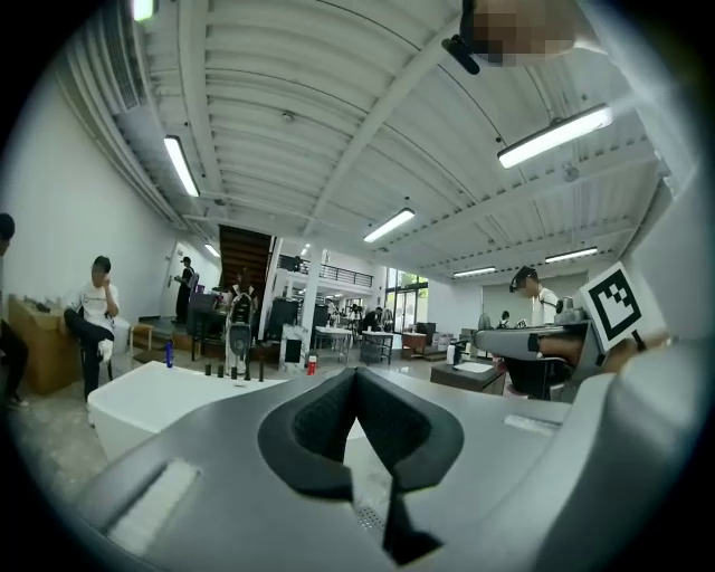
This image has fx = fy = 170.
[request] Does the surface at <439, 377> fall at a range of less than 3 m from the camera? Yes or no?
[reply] Yes.
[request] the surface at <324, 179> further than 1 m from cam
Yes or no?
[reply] Yes.
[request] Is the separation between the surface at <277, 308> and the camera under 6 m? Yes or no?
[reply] Yes.
